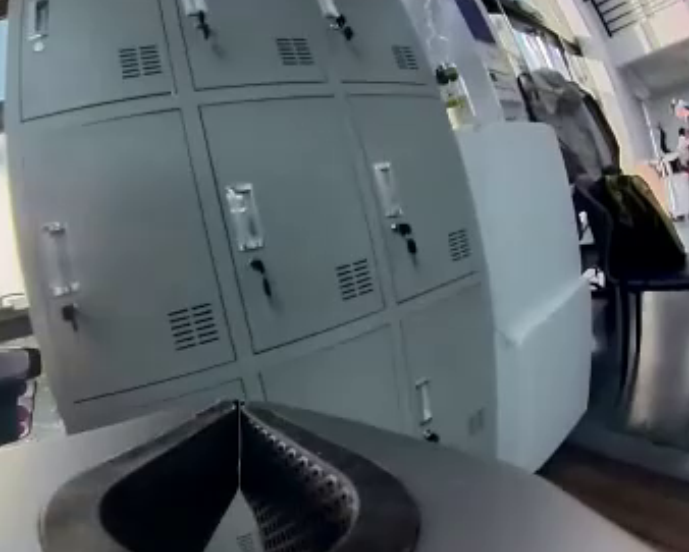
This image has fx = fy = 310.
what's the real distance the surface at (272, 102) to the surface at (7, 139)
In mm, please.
450
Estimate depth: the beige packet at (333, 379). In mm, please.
no beige packet visible
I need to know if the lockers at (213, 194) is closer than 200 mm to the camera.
no
